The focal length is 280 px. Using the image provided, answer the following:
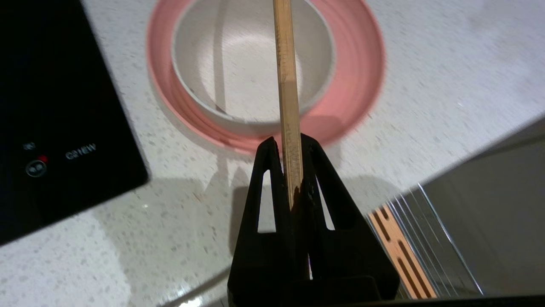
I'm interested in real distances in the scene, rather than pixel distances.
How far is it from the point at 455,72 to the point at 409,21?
6.5 centimetres

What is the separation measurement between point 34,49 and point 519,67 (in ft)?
1.425

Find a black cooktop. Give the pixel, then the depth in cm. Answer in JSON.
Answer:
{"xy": [55, 106], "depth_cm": 22.5}

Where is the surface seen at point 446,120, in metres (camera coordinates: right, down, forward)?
(0.152, -0.032, 0.236)

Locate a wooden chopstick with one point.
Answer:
(288, 97)

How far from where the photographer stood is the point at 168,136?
227mm

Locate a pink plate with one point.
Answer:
[357, 73]

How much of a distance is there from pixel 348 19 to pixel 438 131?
12.9 centimetres

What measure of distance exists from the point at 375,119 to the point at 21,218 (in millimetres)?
281

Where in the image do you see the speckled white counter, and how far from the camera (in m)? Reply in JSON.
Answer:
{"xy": [425, 85], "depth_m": 0.245}

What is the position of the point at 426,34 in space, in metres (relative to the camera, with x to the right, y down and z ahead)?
(0.149, -0.116, 0.259)

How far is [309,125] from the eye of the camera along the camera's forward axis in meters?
0.230

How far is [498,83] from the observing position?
0.817 feet

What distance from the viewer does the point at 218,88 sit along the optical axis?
238 mm

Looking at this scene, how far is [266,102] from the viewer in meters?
0.238

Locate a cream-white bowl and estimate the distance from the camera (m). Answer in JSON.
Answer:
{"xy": [251, 63], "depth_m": 0.246}

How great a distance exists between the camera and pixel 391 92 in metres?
0.243

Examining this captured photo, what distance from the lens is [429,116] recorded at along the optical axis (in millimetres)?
237

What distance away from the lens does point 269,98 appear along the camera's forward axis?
0.239 metres
